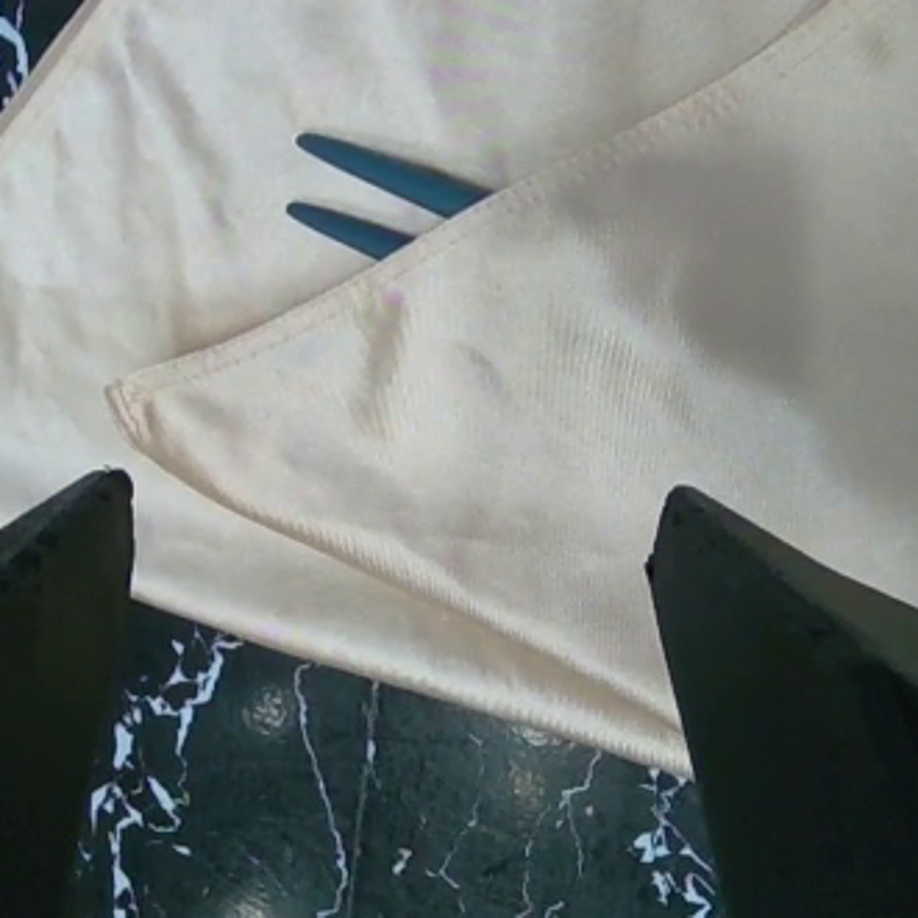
**To center the gripper on the cloth at pixel (866, 151), go left or right?**
Right

**What's the approach distance from the fingertips to the cloth at pixel (866, 151)? Answer in inches.**
~3.5 inches

